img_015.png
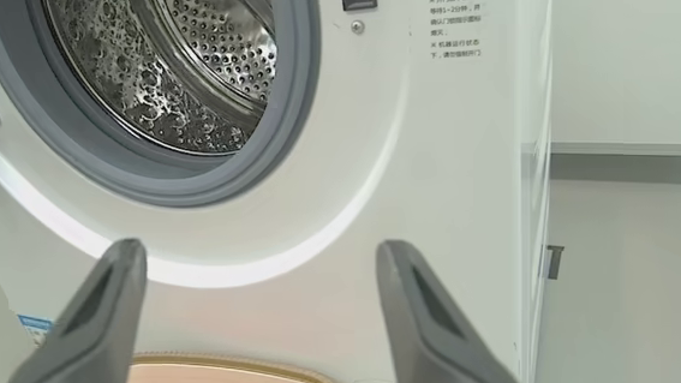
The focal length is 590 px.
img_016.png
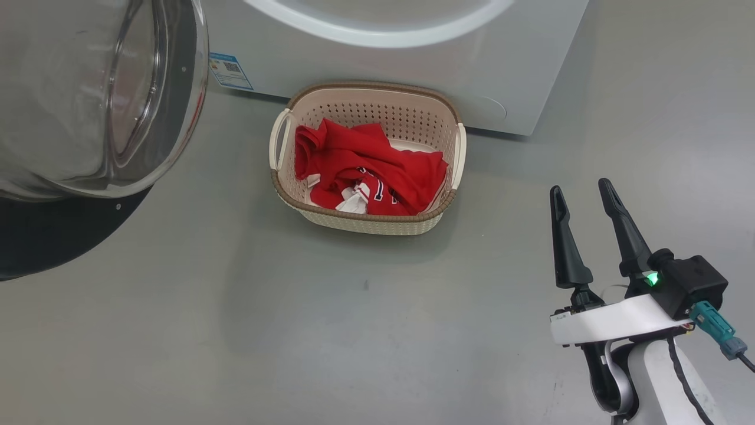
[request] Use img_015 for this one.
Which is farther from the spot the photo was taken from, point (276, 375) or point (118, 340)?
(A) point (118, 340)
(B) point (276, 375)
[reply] (B)
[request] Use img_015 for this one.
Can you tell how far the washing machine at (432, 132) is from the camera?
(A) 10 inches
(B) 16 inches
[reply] (B)
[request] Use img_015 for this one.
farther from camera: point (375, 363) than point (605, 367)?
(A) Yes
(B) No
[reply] (B)
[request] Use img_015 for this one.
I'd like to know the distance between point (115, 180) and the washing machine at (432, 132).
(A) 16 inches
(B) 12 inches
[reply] (B)
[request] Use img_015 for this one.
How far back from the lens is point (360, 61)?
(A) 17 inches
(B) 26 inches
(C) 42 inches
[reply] (A)
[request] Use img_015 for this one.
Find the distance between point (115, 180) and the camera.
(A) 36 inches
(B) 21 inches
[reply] (B)
